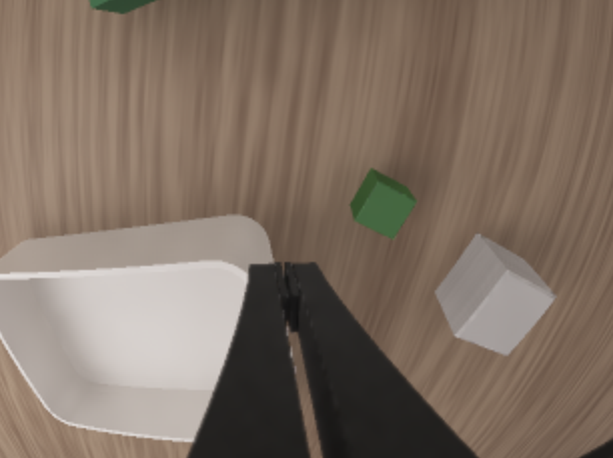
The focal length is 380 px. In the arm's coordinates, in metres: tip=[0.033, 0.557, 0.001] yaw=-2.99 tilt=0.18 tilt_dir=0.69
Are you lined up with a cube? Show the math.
Cube: pixel (493, 297)
Where the gripper would land: (294, 177)
Error right in the image ≈ 0.098 m
Error up in the image ≈ -0.040 m
Image right, in the arm's axes = (cos(yaw), sin(yaw)) = (cos(-2.99), sin(-2.99)) = (-0.989, -0.151)
Image up, in the arm's axes = (-sin(yaw), cos(yaw)) = (0.151, -0.989)
Move = error right * image right + error up * image up = 0.098 * (-0.989, -0.151) + (-0.040) * (0.151, -0.989) = (-0.103, 0.025) m
Goal = tip + move = (0.033, 0.557) + (-0.103, 0.025) = (-0.070, 0.582) m
Distance to move = sqrt((-0.103)^2 + 0.025^2) = 0.106 m
Lined up (within 0.02 m)? 0.106 >= 0.02, so no
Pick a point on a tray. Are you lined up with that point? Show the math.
Tray: pixel (125, 325)
Where the gripper would land: (294, 177)
Error right in the image ≈ -0.104 m
Error up in the image ≈ -0.106 m
Image right, in the arm's axes = (cos(yaw), sin(yaw)) = (cos(-2.99), sin(-2.99)) = (-0.989, -0.151)
Image up, in the arm's axes = (-sin(yaw), cos(yaw)) = (0.151, -0.989)
Move = error right * image right + error up * image up = -0.104 * (-0.989, -0.151) + (-0.106) * (0.151, -0.989) = (0.087, 0.121) m
Goal = tip + move = (0.033, 0.557) + (0.087, 0.121) = (0.120, 0.678) m
Distance to move = sqrt(0.087^2 + 0.121^2) = 0.149 m
Lined up (within 0.02 m)? 0.149 >= 0.02, so no
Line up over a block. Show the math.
Block: pixel (381, 205)
Where the gripper would land: (294, 177)
Error right in the image ≈ 0.041 m
Error up in the image ≈ -0.005 m
Image right, in the arm's axes = (cos(yaw), sin(yaw)) = (cos(-2.99), sin(-2.99)) = (-0.989, -0.151)
Image up, in the arm's axes = (-sin(yaw), cos(yaw)) = (0.151, -0.989)
Move = error right * image right + error up * image up = 0.041 * (-0.989, -0.151) + (-0.005) * (0.151, -0.989) = (-0.041, -0.001) m
Goal = tip + move = (0.033, 0.557) + (-0.041, -0.001) = (-0.008, 0.556) m
Distance to move = sqrt((-0.041)^2 + (-0.001)^2) = 0.041 m
Lined up to begin with (within 0.02 m)? 0.041 >= 0.02, so no
